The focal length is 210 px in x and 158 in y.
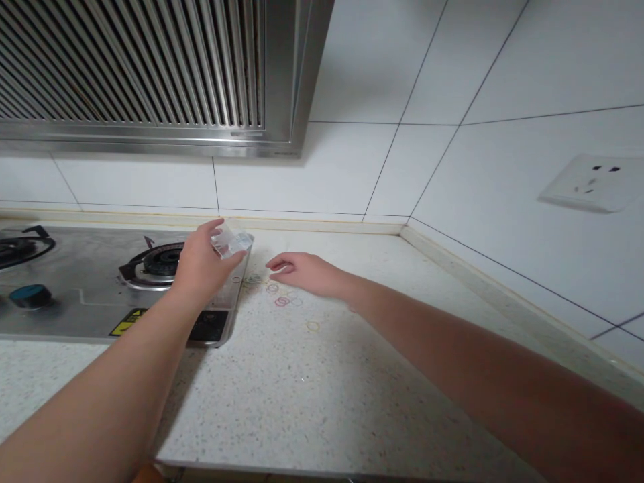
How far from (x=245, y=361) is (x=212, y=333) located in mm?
63

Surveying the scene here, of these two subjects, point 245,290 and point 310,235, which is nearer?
point 245,290

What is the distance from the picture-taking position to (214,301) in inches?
12.63

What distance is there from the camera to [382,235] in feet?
2.423

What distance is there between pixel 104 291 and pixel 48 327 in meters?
0.091

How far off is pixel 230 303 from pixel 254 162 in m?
0.459

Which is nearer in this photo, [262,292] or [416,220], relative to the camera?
[262,292]

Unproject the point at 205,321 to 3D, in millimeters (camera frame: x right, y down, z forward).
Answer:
(-169, 157, 280)

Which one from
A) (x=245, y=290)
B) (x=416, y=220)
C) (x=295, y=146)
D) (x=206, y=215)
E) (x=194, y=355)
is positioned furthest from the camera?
(x=416, y=220)

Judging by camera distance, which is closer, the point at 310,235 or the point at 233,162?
the point at 233,162

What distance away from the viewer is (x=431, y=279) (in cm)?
52.9

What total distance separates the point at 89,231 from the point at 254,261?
52.4 cm

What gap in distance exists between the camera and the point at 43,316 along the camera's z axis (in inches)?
8.80

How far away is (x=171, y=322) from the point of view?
19.2 cm

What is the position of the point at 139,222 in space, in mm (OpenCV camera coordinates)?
(-572, -78, 541)

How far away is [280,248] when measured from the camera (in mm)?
550

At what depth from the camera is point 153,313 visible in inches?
7.74

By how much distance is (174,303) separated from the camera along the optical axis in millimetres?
208

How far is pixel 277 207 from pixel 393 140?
0.365 metres

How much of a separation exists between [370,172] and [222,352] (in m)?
0.620

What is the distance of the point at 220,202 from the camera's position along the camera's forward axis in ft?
1.897

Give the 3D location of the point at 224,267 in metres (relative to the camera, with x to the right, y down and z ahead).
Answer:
(-0.132, 0.049, 0.265)

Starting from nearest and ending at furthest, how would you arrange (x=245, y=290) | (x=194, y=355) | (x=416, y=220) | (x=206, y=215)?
(x=194, y=355) → (x=245, y=290) → (x=206, y=215) → (x=416, y=220)
